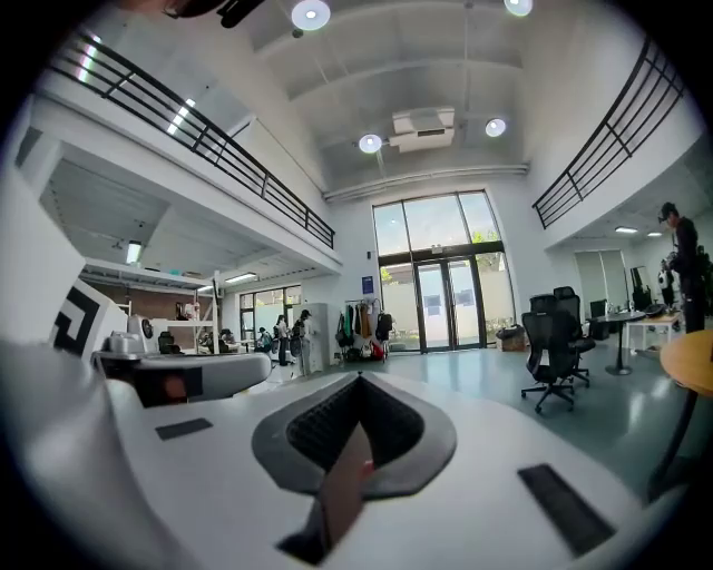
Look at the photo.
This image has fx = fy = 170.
Of pixel [383, 245] and pixel [470, 353], which one is farther from the camera? Format: JSON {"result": "pixel [383, 245]"}
Of pixel [416, 342] and pixel [311, 278], which one is farther from the camera? Format: JSON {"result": "pixel [311, 278]"}
I'd like the distance from the camera to pixel [462, 266]. Use m. Round it. Format: JSON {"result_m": 4.1}
